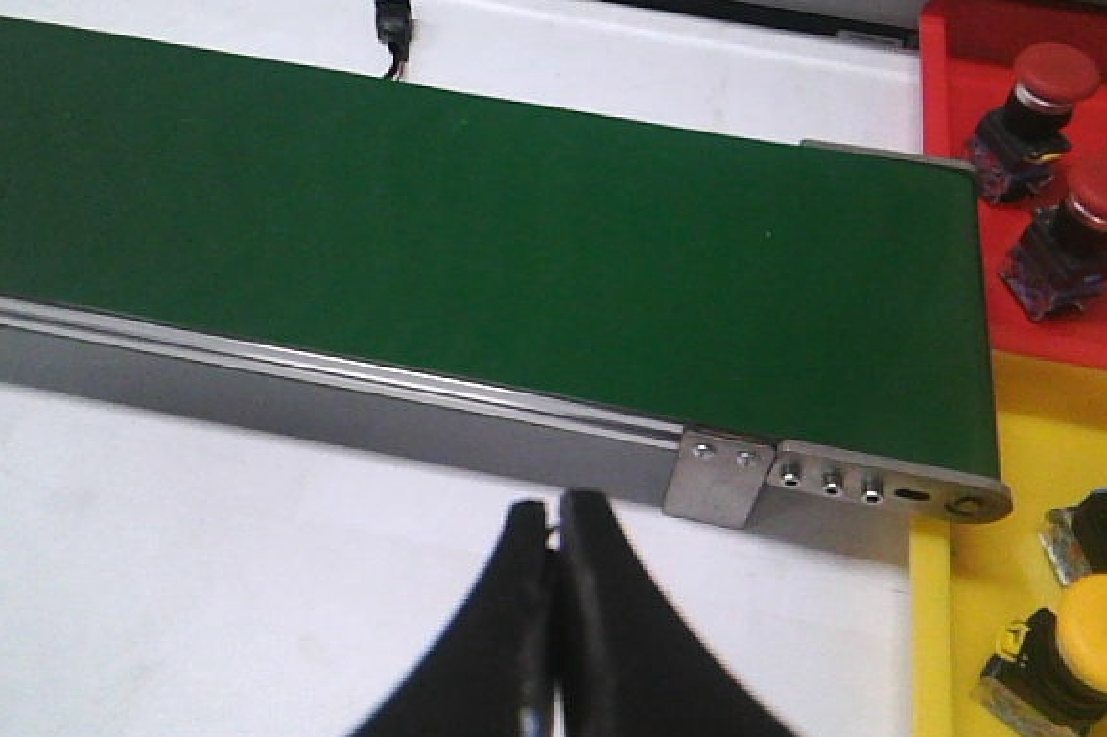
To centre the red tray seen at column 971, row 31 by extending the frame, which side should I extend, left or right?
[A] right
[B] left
A
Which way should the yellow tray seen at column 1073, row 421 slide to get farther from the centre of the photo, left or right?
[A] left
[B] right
B
